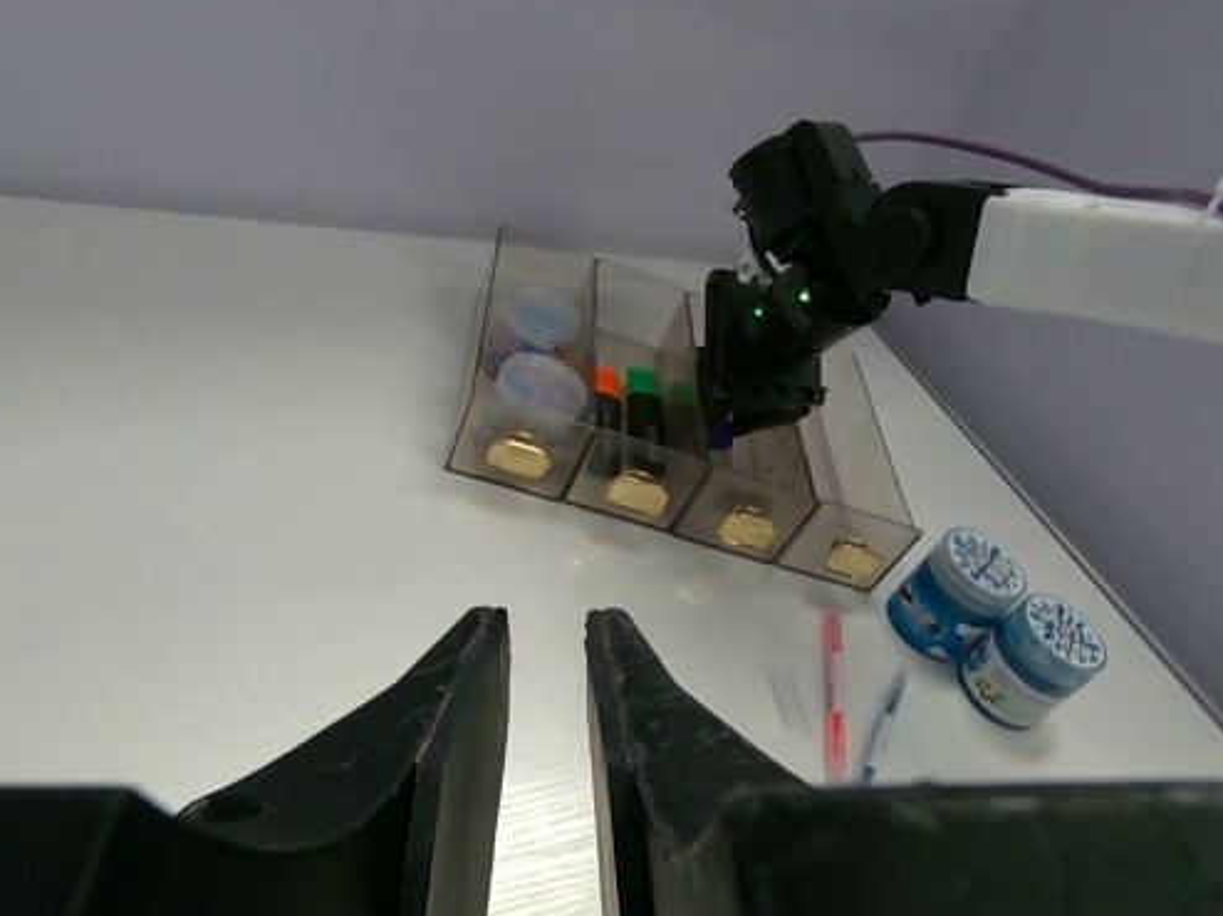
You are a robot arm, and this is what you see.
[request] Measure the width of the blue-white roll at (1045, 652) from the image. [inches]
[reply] 2.4 in
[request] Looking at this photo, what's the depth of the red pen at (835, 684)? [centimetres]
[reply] 59.8 cm
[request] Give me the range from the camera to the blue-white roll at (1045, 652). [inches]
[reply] 23.5 in
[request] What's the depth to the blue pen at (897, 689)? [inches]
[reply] 24.3 in
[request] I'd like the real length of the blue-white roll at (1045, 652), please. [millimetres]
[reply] 90 mm
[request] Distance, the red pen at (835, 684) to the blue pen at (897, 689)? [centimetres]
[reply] 4.9 cm
